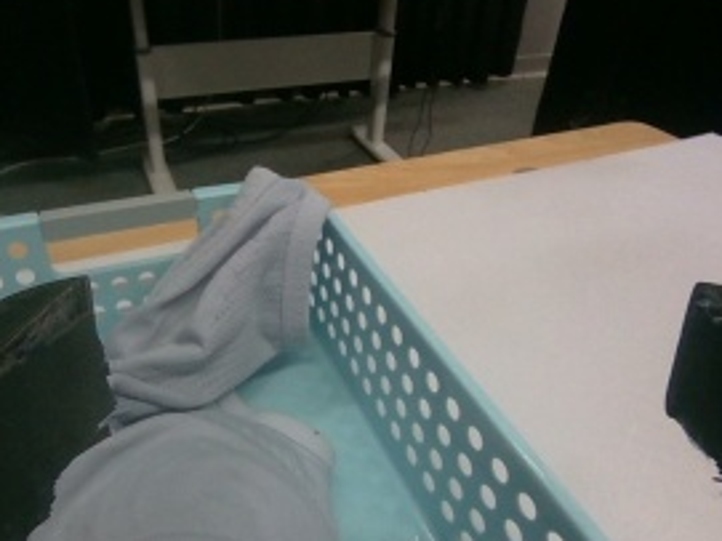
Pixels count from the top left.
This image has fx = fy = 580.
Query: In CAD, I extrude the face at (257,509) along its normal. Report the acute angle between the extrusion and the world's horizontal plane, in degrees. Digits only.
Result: 55
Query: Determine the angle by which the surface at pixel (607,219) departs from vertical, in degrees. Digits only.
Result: 90
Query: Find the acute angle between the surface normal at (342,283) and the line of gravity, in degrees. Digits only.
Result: 86
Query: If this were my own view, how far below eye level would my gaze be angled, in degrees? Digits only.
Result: 36
